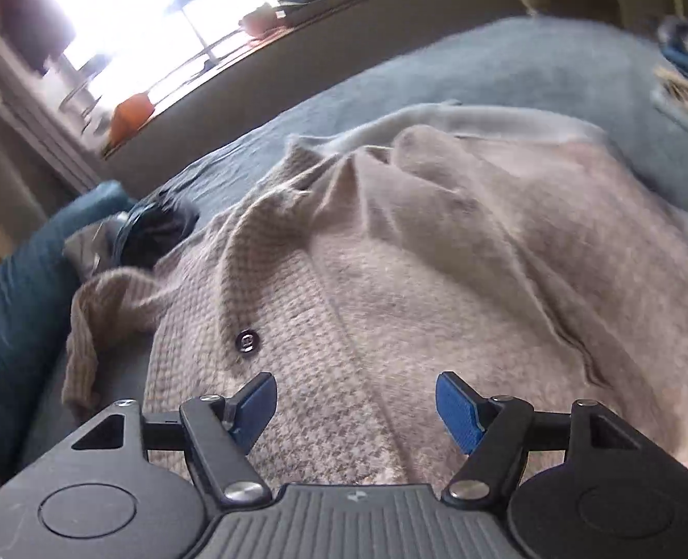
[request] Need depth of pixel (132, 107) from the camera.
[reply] 1464 millimeters.
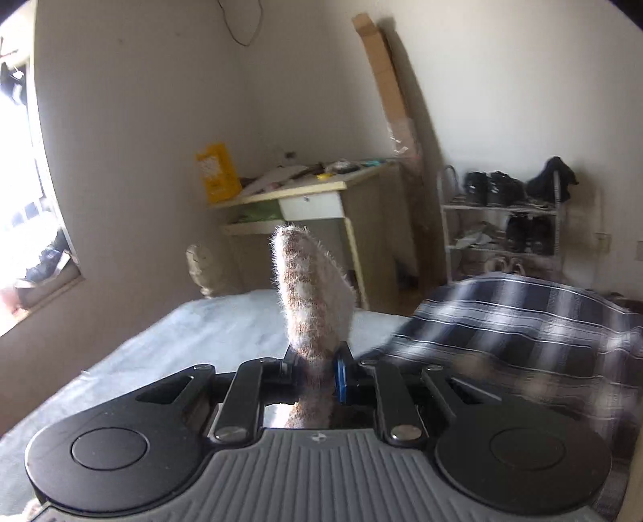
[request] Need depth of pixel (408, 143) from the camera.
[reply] 1099 millimeters.
